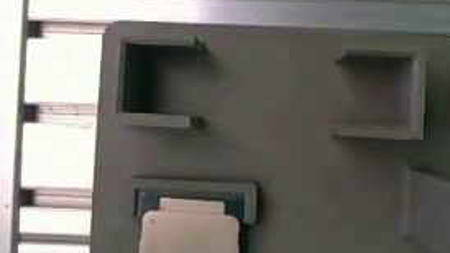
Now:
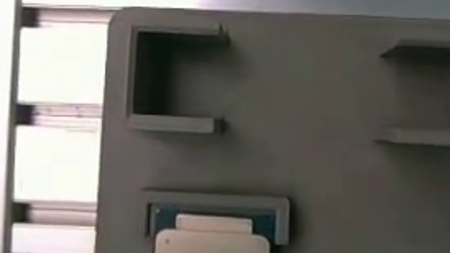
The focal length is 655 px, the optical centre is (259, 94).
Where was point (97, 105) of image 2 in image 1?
[93, 105]
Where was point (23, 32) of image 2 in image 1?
[29, 42]
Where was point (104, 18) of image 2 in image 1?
[99, 30]
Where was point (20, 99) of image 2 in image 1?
[26, 100]
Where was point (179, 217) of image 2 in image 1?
[162, 200]
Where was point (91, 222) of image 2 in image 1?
[87, 206]
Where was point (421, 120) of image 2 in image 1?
[371, 118]
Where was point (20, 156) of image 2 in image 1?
[26, 149]
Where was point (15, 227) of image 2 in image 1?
[22, 210]
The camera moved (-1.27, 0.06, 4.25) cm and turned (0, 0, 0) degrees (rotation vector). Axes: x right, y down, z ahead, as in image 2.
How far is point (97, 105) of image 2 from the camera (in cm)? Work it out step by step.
Match in image 1: (93, 105)
Lens distortion: small
Corrected for the turn = (93, 105) rotated by (0, 0, 0) degrees = (93, 105)
Shift in x = 93 - 97 = -4 px, too small to triangulate
Estimated depth ≈ 26.8 cm
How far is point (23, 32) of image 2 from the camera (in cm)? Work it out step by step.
Match in image 1: (29, 42)
Lens distortion: small
Corrected for the turn = (29, 42) rotated by (0, 0, 0) degrees = (29, 42)
Shift in y = 42 - 32 = 10 px
Pixels from centre = 42 - 94 = -52 px
Depth = (focal length × move down - pixels from centre × move ahead) / shift = (655 × 0.06 - (-52) × 4.25) / 10 = (39.3 - (-221)) / 10 = 260.3 / 10 = 26.0 cm
